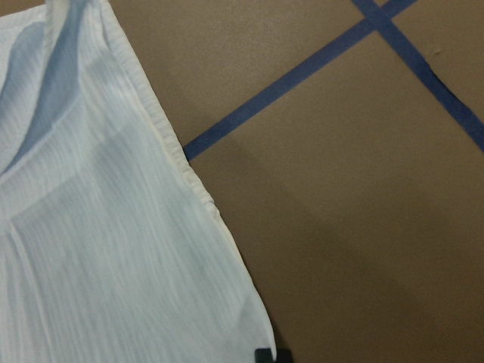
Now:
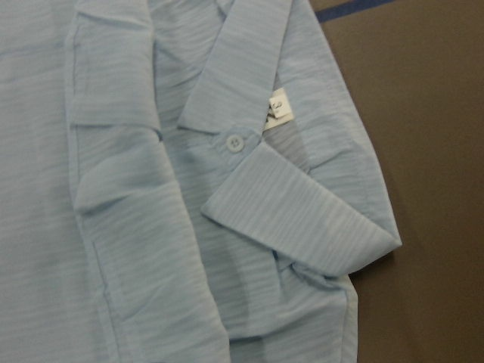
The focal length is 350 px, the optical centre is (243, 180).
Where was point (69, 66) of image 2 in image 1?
out of view
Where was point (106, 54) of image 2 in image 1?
out of view
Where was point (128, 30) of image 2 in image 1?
out of view
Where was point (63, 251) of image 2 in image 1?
out of view
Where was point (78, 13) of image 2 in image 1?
out of view
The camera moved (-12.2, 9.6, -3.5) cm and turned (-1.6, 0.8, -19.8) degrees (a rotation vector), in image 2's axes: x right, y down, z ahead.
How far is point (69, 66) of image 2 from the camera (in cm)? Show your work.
In image 1: out of view, so can't triangulate
Depth by eye: about 26.8 cm
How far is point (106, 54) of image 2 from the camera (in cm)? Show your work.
In image 1: out of view, so can't triangulate
Depth by eye: about 26.5 cm
